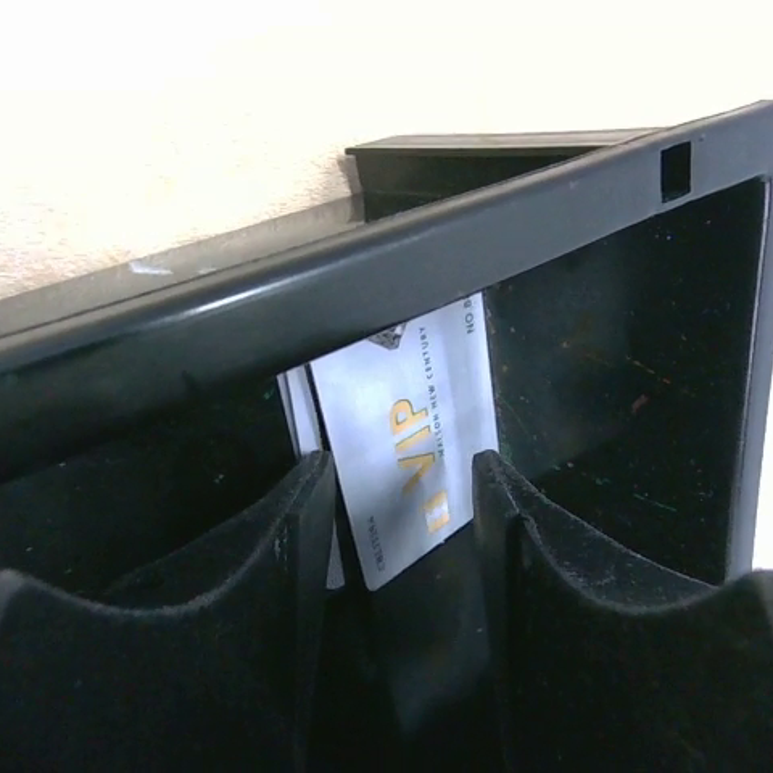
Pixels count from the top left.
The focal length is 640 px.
Prompt: What's the forward offset of the pale white credit card located at [405, 395] from the fingertips along the tool axis?
Response: Around 2.1 centimeters

